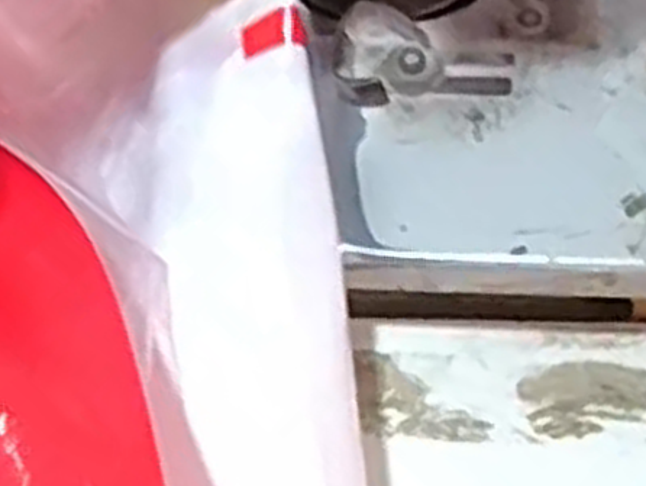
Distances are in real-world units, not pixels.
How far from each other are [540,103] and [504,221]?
0.136ft

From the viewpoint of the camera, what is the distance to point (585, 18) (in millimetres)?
350

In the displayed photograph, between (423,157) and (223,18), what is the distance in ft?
0.265

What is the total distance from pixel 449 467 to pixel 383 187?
0.087 m

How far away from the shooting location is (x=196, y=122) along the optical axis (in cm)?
35.4

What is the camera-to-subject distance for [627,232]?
31.6 cm

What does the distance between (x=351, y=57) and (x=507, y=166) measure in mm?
60

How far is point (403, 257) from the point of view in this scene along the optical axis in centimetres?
32.9

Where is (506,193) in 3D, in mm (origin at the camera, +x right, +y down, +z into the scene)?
(53, -14, 330)

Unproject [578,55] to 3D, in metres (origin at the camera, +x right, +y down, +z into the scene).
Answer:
(0.078, -0.057, 0.349)

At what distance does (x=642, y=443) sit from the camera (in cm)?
34.0

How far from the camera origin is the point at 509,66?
1.149ft

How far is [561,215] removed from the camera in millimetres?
323

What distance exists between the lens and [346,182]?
33.9 centimetres

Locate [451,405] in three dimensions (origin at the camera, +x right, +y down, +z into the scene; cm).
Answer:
(4.0, 5.0, 35.6)

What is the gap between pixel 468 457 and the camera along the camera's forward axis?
347 millimetres

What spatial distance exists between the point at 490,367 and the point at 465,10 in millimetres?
112
